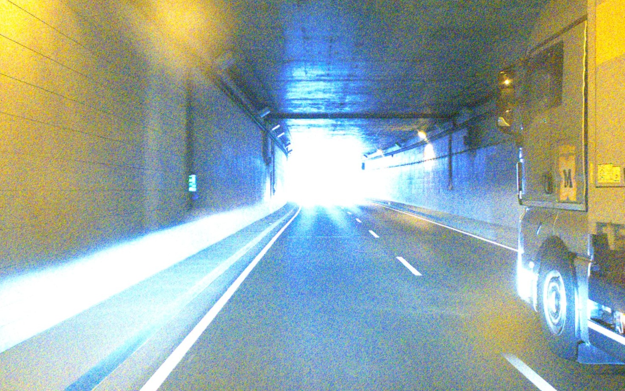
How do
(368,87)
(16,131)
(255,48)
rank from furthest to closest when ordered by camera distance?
(368,87)
(255,48)
(16,131)

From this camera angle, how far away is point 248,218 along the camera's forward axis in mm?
24273

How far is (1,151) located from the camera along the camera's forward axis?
217 inches

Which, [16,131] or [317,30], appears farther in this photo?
[317,30]

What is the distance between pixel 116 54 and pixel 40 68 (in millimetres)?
2543

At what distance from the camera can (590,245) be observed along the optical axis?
18.5ft

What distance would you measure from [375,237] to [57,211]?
1459 cm

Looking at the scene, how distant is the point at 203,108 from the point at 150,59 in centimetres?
478

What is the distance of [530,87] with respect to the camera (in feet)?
24.7

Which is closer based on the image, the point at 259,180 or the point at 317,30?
the point at 317,30

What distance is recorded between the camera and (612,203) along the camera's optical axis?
5.13 m

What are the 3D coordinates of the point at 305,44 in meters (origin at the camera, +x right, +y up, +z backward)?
(-0.15, 3.33, -15.80)

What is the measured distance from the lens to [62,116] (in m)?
6.85

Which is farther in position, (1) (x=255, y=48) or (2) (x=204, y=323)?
(1) (x=255, y=48)

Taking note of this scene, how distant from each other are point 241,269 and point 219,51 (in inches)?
240

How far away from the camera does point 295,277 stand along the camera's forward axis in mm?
11768

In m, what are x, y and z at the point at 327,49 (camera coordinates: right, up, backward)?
(0.35, 3.32, -16.32)

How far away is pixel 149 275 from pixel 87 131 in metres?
3.32

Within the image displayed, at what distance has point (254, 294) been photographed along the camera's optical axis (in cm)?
995

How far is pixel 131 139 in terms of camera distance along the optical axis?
9.35 meters

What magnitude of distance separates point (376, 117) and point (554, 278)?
85.3ft

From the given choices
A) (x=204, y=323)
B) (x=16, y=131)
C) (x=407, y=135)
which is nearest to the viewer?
(x=16, y=131)

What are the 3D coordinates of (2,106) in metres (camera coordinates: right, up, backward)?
(-2.48, 0.67, -5.51)
